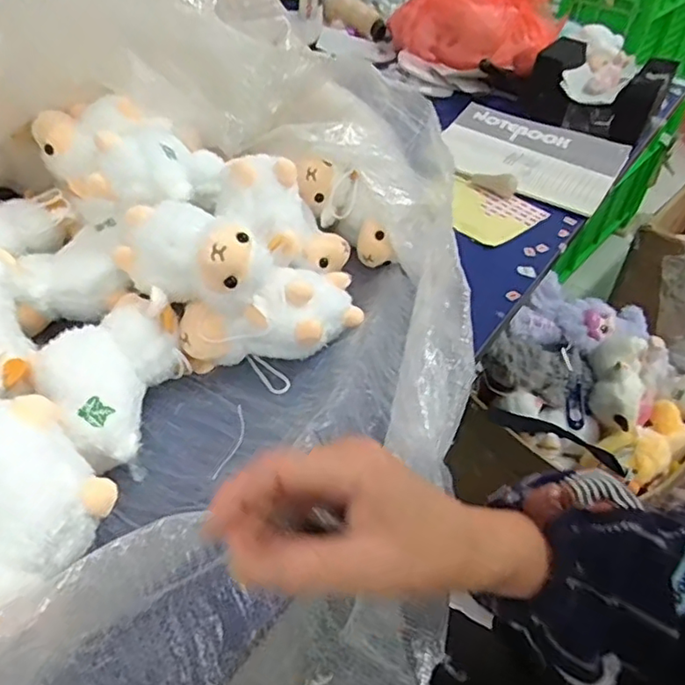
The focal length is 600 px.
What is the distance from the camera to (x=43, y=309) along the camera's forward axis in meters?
0.433

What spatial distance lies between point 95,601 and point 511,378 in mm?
657

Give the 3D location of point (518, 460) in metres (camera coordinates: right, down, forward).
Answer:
(0.231, 0.155, 0.780)

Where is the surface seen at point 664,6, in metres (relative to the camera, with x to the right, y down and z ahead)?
(0.505, -0.525, 0.963)

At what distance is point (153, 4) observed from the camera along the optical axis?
0.434m

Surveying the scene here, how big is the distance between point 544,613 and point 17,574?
0.812 feet

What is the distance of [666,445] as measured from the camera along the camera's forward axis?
0.777 metres

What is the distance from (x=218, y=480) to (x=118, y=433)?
6.6cm

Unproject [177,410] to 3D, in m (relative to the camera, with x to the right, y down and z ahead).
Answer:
(-0.113, 0.047, 0.414)

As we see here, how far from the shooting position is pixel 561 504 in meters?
0.290

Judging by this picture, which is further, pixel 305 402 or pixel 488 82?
pixel 488 82

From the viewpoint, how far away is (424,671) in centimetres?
28.2

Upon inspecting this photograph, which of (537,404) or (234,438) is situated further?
(537,404)

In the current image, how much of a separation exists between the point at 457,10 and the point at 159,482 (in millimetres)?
697

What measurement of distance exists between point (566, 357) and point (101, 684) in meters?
0.732

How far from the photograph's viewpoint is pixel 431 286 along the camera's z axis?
0.434 metres

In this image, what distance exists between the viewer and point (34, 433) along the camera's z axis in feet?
0.977

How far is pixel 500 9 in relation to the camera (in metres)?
0.793

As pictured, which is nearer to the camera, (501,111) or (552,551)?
(552,551)

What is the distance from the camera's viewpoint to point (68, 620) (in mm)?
261

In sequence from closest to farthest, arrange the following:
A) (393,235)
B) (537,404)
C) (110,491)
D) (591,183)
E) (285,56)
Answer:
(110,491) < (393,235) < (285,56) < (591,183) < (537,404)

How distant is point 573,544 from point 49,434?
263mm

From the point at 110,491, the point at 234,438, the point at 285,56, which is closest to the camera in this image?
the point at 110,491
